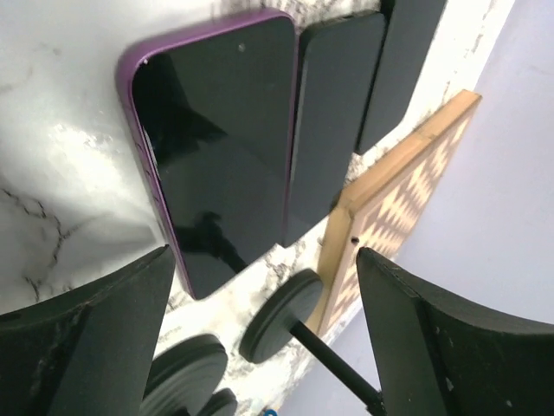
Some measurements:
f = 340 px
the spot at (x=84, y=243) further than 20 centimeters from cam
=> no
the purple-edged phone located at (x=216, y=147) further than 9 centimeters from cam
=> yes
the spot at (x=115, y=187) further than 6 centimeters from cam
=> yes
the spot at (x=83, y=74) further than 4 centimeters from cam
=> yes
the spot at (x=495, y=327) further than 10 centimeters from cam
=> no
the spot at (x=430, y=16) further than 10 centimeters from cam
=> yes
